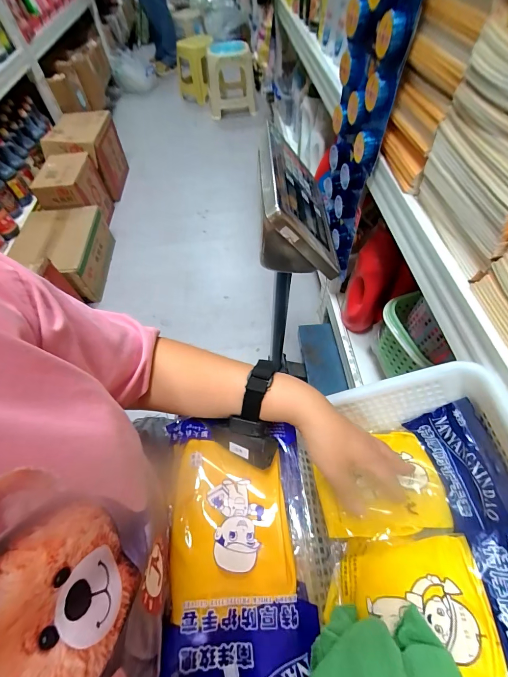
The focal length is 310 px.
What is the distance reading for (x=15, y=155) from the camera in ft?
4.131

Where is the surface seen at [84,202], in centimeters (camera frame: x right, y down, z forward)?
(-70.5, -56.6, 127.4)

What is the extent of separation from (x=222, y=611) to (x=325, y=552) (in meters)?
0.140

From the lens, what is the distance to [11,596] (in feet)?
0.484

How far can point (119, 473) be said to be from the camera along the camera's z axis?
214 mm

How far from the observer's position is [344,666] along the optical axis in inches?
8.98

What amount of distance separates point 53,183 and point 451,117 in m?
1.434

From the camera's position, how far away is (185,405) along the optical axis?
1.126ft

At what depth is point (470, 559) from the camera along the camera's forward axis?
10.13 inches

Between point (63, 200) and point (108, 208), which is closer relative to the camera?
point (63, 200)

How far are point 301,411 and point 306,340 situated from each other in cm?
70.0

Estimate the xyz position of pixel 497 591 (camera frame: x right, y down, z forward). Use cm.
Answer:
(18.7, 19.4, 23.6)

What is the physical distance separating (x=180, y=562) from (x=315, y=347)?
756mm

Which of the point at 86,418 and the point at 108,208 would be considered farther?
the point at 108,208

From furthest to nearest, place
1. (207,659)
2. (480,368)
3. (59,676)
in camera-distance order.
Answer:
1. (480,368)
2. (207,659)
3. (59,676)

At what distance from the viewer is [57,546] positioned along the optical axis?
0.168 metres

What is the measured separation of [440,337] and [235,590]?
0.460 m

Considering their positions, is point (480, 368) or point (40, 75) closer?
point (480, 368)

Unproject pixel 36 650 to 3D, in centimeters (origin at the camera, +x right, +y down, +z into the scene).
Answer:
(-10.9, 15.6, 15.4)

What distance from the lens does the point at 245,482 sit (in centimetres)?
33.3

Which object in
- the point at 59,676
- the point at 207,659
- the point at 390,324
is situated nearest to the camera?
the point at 59,676

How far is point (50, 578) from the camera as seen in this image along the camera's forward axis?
16.3cm
